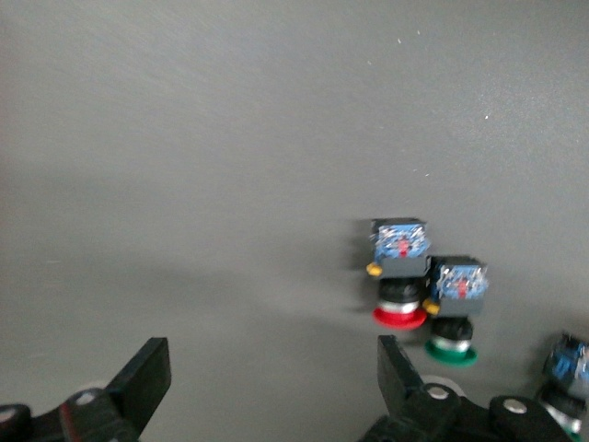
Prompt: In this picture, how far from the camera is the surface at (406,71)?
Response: 25.4 cm

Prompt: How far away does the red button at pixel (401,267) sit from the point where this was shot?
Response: 24.9 cm

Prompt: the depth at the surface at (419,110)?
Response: 25.9 cm

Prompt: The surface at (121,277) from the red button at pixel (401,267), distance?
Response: 21.7 cm

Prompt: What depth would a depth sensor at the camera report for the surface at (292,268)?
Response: 28.3 cm

